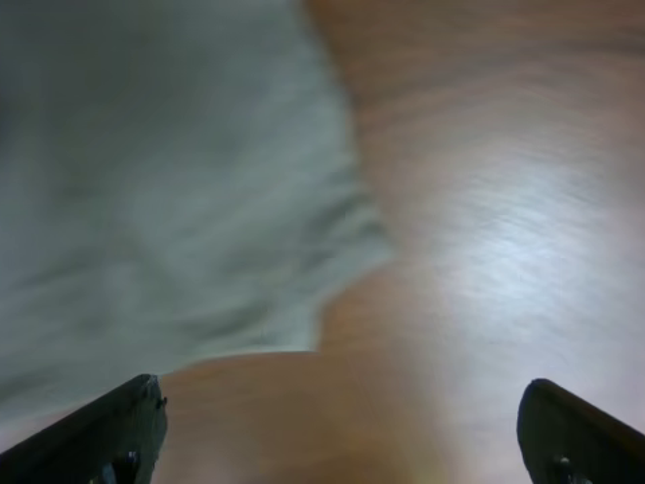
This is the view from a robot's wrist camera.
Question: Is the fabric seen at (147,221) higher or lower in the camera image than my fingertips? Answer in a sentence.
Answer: In the camera image, the fabric seen at (147,221) appears higher than the fingertips.

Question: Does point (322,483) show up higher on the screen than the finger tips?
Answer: No.

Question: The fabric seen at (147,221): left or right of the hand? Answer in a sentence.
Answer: Pretty sure it's left.

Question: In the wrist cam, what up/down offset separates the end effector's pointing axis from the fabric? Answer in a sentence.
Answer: Moving 0.2 inches up aligns it.

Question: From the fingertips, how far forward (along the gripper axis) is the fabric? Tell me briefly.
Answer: Roughly 3.6 inches ahead of the tips.

